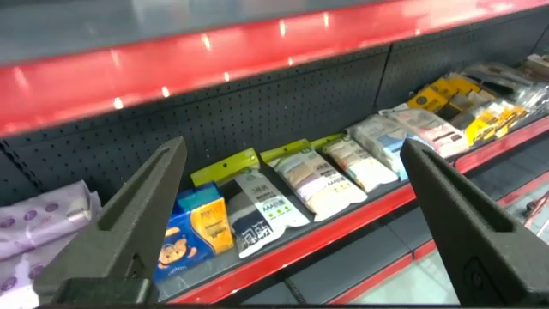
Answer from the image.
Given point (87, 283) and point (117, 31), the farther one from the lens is point (117, 31).
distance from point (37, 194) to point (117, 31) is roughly 51 cm
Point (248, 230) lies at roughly 53 cm from the camera.
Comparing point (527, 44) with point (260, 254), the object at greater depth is point (527, 44).
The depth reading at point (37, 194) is 54 cm.
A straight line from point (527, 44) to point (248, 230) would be 129 cm long.
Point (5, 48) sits 18 cm from the camera.
